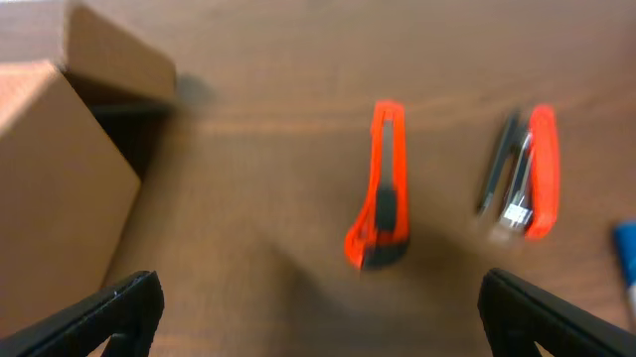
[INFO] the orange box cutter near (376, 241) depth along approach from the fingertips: 3.6 in
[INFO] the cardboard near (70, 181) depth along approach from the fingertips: 3.3 in
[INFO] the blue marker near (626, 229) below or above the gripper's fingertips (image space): above
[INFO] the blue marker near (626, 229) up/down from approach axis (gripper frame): 1.3 in down
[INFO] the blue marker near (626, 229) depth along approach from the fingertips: 3.4 in
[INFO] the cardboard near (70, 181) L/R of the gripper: left
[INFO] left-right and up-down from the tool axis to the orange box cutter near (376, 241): 1.4 in right, 1.8 in down
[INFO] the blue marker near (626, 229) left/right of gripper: right
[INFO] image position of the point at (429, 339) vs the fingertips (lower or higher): lower
